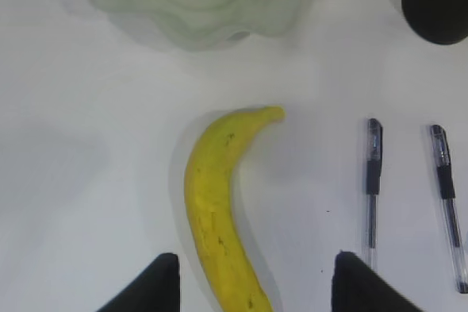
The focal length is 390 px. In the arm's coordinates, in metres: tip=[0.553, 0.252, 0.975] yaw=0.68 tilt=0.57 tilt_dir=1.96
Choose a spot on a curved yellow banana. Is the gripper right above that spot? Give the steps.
Curved yellow banana: pixel (226, 230)
Going straight down, the gripper lands at: (212, 260)
Gap right in the image: about 0.010 m
Gap up in the image: about 0.020 m
Image right, in the arm's axes = (cos(yaw), sin(yaw)) = (cos(0.68), sin(0.68)) = (0.778, 0.629)
Image up, in the arm's axes = (-sin(yaw), cos(yaw)) = (-0.629, 0.778)
Move = gap right * image right + gap up * image up = 0.010 * (0.778, 0.629) + 0.020 * (-0.629, 0.778) = (-0.005, 0.022) m
Target = tip + move = (0.553, 0.252) + (-0.005, 0.022) = (0.548, 0.274) m
Length of the move = sqrt((-0.005)^2 + 0.022^2) = 0.023 m
Lined up (within 0.02 m)? 0.023 >= 0.02, so no
